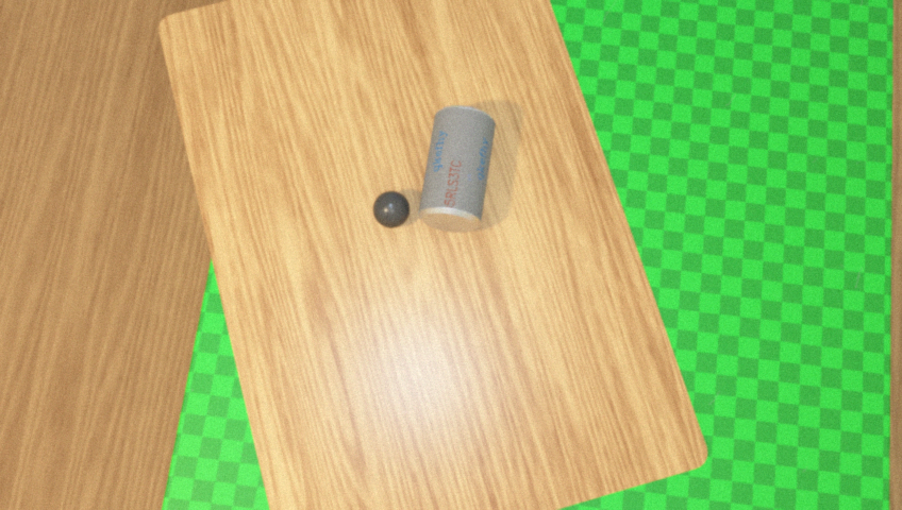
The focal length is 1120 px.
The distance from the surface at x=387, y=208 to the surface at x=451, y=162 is 8.3 cm.
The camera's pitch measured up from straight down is 17 deg.
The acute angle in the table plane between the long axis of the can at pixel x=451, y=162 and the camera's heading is 9 deg.
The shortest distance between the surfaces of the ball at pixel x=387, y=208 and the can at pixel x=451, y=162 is 1.2 cm.
